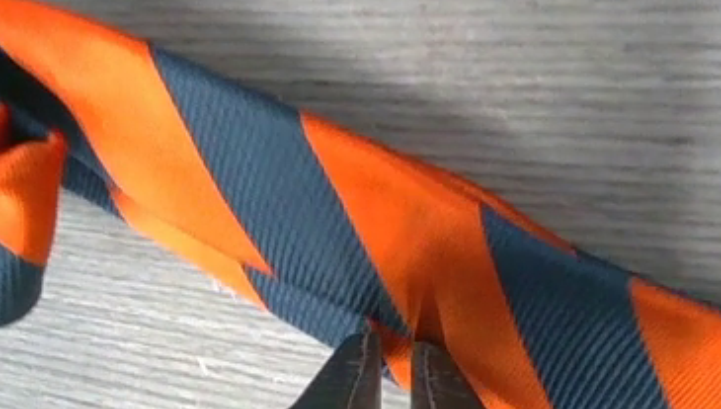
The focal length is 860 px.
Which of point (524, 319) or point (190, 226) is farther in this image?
point (190, 226)

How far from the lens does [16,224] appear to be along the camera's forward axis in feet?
0.448

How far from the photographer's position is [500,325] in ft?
0.419

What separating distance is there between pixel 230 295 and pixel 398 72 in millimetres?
60

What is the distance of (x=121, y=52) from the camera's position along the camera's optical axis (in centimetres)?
13.5

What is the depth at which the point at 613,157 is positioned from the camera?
123 millimetres

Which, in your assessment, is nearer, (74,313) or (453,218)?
(453,218)

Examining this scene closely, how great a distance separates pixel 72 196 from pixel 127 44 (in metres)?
0.052

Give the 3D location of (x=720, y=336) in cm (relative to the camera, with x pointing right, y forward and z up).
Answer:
(5.0, 11.6, -1.8)

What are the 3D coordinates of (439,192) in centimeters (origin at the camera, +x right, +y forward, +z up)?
(1.2, 12.9, 0.2)

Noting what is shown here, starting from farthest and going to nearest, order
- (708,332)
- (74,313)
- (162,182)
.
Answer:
(74,313), (162,182), (708,332)

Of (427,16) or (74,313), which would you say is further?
(74,313)

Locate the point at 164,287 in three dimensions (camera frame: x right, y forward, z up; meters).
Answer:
(-0.039, 0.175, -0.017)

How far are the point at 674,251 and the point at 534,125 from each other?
28 millimetres

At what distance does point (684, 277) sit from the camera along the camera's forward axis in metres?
0.124

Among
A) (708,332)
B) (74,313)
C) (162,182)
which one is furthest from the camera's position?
(74,313)

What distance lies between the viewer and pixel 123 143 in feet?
0.468

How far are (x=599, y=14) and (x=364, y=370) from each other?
0.201 feet

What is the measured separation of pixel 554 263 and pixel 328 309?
40mm

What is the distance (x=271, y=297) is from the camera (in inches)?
5.92

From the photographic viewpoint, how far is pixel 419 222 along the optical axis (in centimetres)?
13.0

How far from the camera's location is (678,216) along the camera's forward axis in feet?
0.399
